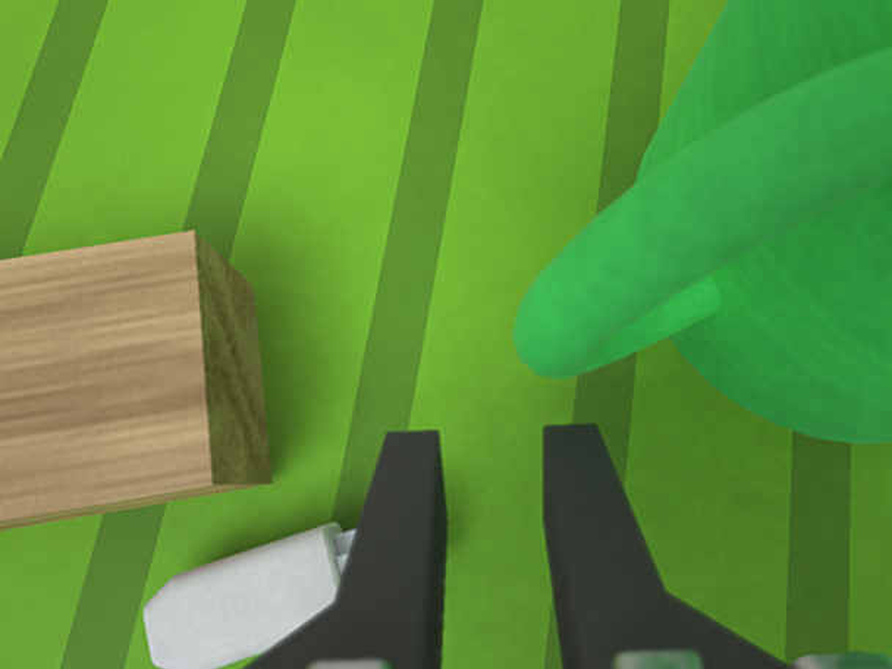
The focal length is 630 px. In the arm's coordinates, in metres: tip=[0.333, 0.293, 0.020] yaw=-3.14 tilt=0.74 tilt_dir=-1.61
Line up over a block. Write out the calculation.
Block: at (126, 379)
Where the gripper would land if lowered vertically: (484, 478)
Gap right in the picture ≈ -0.055 m
Gap up in the picture ≈ 0.016 m
Picture right, in the arm's axes = (cos(yaw), sin(yaw)) = (cos(-3.14), sin(-3.14)) = (-1.000, -0.002)
Picture up, in the arm's axes = (-sin(yaw), cos(yaw)) = (0.002, -1.000)
Move = gap right × picture right + gap up × picture up = -0.055 × (-1.000, -0.002) + 0.016 × (0.002, -1.000) = (0.055, -0.016) m
Target = tip + move = (0.333, 0.293) + (0.055, -0.016) = (0.388, 0.277) m
Length of the move = √(0.055² + (-0.016)²) = 0.057 m
Lined up before the move (within 0.02 m)? 0.057 ≥ 0.02, so no
